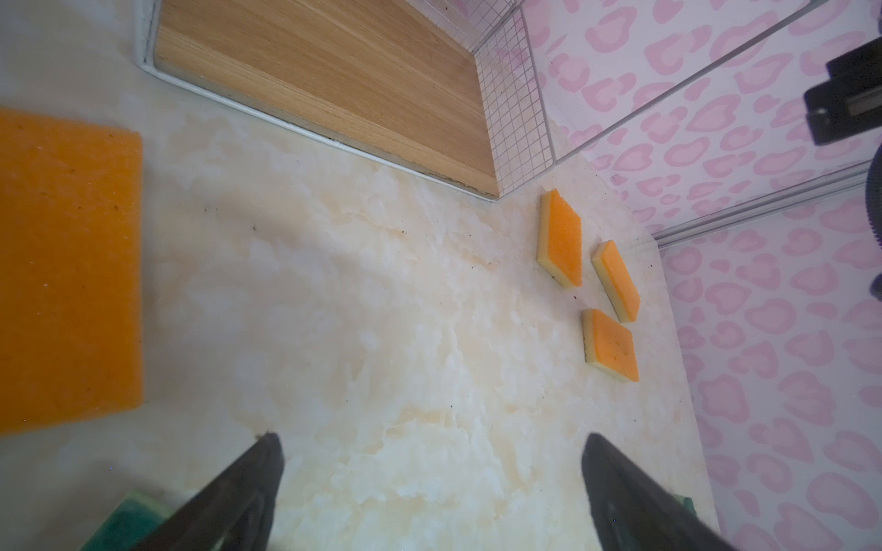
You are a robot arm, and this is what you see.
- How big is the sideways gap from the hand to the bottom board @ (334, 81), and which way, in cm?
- Left: 6.9 cm
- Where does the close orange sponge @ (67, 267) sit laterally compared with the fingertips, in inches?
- Left: 5.5 in
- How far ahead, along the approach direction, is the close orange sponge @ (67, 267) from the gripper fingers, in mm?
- 49 mm
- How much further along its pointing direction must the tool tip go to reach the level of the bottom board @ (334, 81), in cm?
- 21.2 cm
